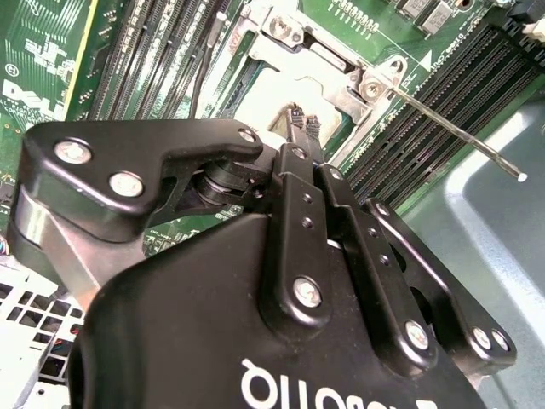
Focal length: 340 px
Checking: how far is the cpu at column 268, row 89 from my camera right now?
Answer: 14.1 centimeters
Where along the depth axis is the thin locking lever at column 449, row 125, counting from the camera?
Answer: 11.4 centimeters
What depth would a depth sensor at the camera report for the spot at pixel column 526, row 221?
Answer: 13.7 centimeters
How far away from the viewer does the spot at pixel column 111, row 105 sit?
Answer: 14.8 centimeters
